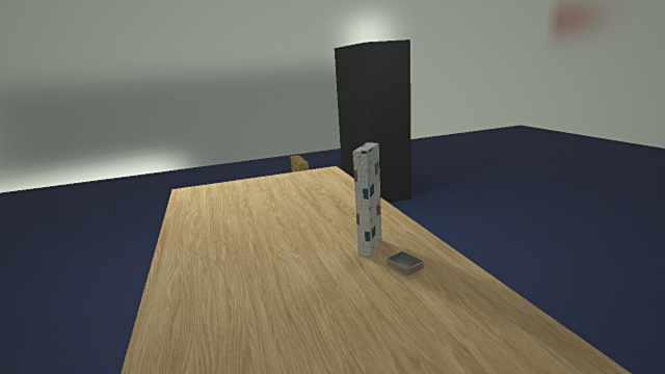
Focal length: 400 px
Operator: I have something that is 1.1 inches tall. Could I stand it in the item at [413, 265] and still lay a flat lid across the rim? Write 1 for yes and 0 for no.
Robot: 0
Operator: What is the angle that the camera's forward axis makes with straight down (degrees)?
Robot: 73
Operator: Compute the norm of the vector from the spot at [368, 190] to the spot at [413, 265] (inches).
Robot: 7.3
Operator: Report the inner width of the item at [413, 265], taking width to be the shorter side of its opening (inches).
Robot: 1.9
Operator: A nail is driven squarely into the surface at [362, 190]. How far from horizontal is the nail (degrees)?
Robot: 0
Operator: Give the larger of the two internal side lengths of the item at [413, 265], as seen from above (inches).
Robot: 2.5
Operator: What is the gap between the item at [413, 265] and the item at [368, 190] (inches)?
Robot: 1.9
